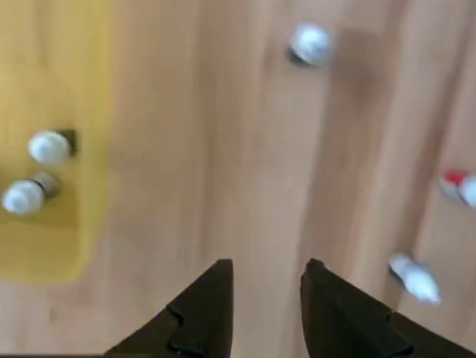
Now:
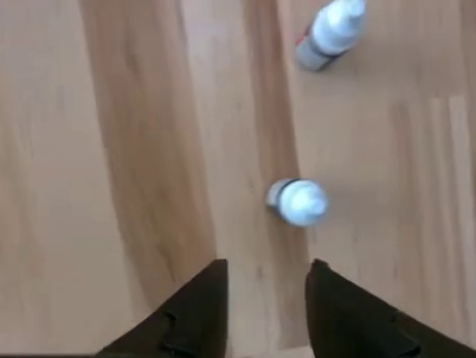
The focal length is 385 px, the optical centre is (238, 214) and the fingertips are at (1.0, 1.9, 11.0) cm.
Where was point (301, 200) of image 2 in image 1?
[414, 280]
